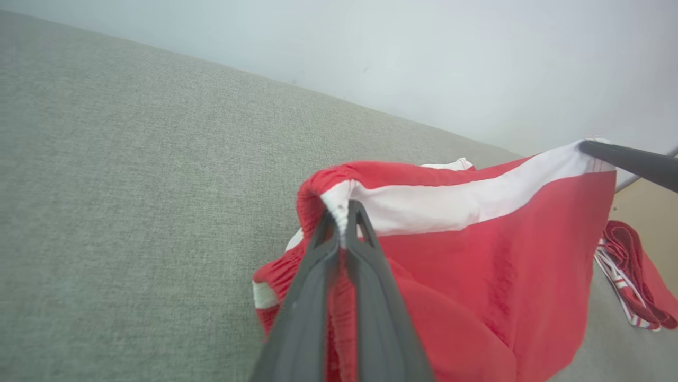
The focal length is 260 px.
(1) Between the spot at pixel <219, 150> and the spot at pixel <106, 234>, which is further from where the shot was taken?
Solution: The spot at pixel <219, 150>.
(2) How far from the camera would you say the spot at pixel <471, 141> is? [mm]
Solution: About 457mm.
(3) The spot at pixel <242, 164> is how far from the camera? [mm]
Solution: About 194mm.
